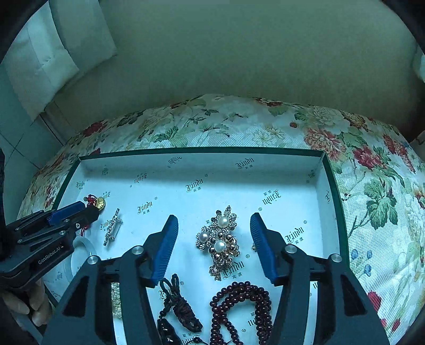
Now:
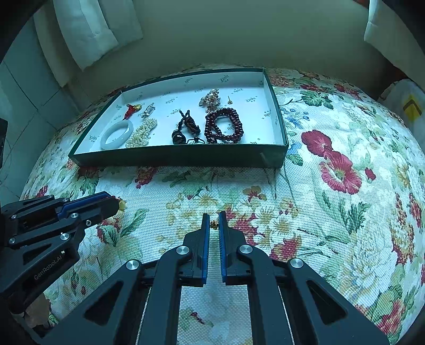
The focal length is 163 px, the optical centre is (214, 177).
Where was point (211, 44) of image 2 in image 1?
[215, 61]
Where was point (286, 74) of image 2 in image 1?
[330, 123]
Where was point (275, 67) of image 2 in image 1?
[312, 106]
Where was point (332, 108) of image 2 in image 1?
[396, 221]
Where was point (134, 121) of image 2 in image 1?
[95, 241]
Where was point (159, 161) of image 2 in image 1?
out of view
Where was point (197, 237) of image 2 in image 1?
on the gripper
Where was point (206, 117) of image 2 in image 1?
[212, 304]
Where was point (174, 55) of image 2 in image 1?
[163, 78]
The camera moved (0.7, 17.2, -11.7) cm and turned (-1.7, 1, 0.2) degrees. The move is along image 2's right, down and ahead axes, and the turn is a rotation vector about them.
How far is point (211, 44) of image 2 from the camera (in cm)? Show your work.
Same point in image 1: (215, 61)
Lens distortion: too large to triangulate
Depth ≈ 38.4 cm
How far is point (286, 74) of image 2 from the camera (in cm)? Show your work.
Same point in image 1: (330, 123)
Lens distortion: too large to triangulate
Depth ≈ 33.8 cm
